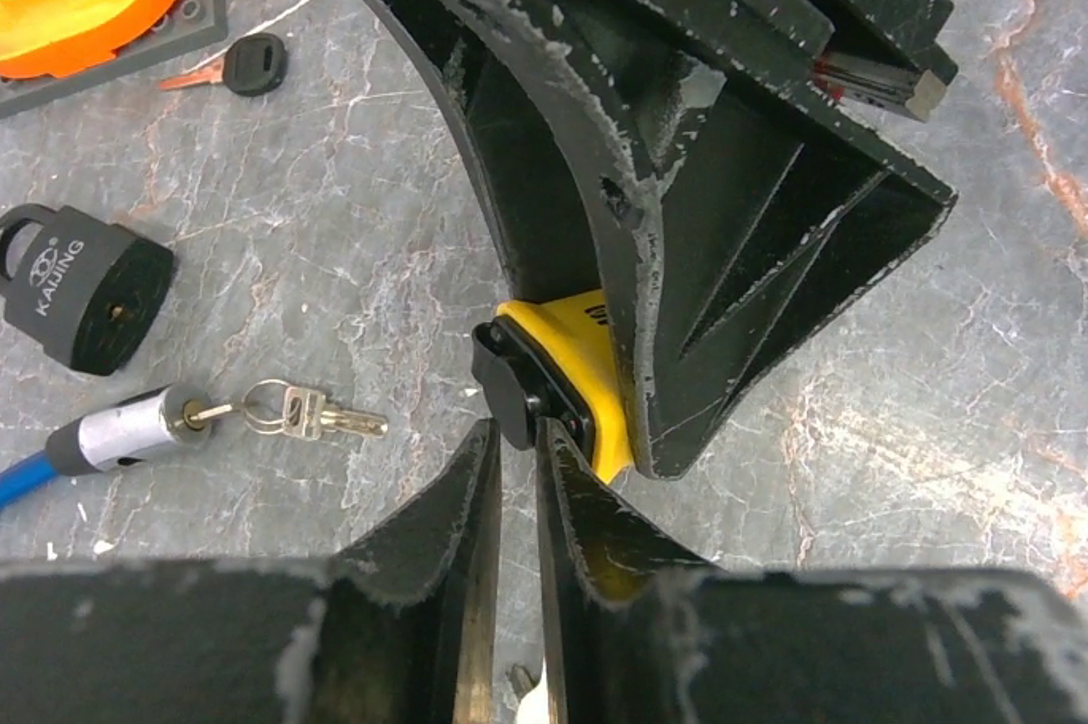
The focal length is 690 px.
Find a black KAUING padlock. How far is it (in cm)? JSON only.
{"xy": [83, 284], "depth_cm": 25.4}
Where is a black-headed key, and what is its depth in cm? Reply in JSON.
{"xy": [248, 65], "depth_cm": 28.4}
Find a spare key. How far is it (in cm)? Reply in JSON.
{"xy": [321, 416], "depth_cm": 24.8}
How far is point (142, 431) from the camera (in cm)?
24.1
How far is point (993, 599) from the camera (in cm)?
3.3
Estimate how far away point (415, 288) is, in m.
0.25
